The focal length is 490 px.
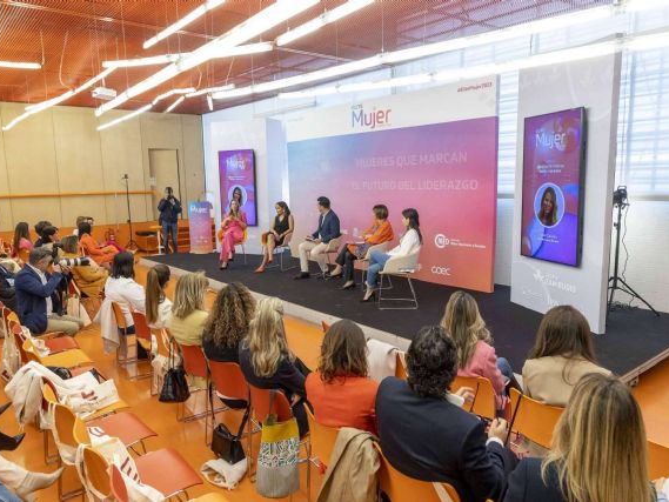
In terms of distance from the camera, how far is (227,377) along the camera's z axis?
122 inches

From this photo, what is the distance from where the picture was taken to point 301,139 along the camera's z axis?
31.2 feet

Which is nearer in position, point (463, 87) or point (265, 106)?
point (463, 87)

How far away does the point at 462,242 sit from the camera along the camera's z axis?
6.92 meters

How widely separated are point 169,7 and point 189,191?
9.54 meters

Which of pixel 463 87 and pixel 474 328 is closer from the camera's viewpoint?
pixel 474 328

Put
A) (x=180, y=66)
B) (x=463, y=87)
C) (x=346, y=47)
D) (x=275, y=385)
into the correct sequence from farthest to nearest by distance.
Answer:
(x=346, y=47)
(x=463, y=87)
(x=180, y=66)
(x=275, y=385)

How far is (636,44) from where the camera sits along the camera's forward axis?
3992mm

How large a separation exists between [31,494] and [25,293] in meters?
2.63

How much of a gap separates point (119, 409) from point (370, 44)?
6.81 meters

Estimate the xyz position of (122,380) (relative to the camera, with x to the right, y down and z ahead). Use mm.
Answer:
(-2044, 1249, 4682)

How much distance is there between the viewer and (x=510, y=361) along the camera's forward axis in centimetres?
422

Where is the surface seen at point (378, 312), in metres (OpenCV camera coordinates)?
(0.52, 0.74, 5.91)

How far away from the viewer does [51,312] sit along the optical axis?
17.4 feet

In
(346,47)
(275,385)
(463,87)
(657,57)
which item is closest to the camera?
(275,385)

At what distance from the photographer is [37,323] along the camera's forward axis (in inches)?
182

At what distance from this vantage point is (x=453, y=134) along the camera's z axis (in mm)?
6914

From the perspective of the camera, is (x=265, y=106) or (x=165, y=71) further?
(x=265, y=106)

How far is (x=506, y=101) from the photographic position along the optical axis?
710 centimetres

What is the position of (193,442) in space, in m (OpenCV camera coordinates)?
(-1.03, 1.40, 3.55)

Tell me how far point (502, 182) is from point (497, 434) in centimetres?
574

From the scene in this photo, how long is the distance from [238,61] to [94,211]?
7.27 metres

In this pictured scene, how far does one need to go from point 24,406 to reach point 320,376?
1843mm
